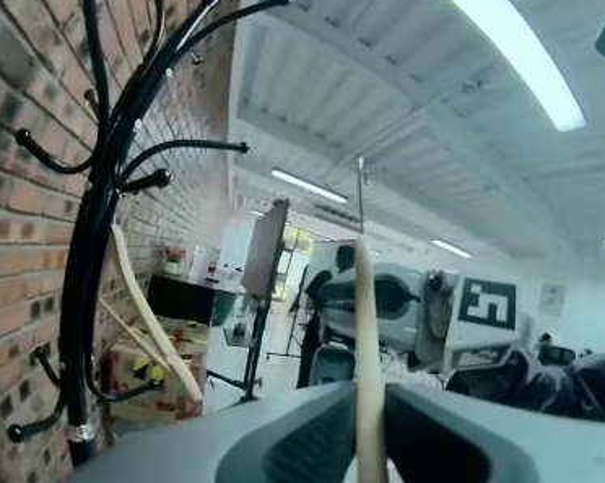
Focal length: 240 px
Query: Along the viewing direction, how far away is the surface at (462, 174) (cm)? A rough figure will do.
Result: 254 cm.
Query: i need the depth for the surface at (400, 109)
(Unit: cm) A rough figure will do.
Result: 205 cm.
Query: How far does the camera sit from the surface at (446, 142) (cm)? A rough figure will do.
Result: 204 cm.
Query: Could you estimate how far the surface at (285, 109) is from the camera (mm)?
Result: 2725 mm.
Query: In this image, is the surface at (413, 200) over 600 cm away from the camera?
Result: No.
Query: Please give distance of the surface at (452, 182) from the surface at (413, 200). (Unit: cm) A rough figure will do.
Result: 72 cm.
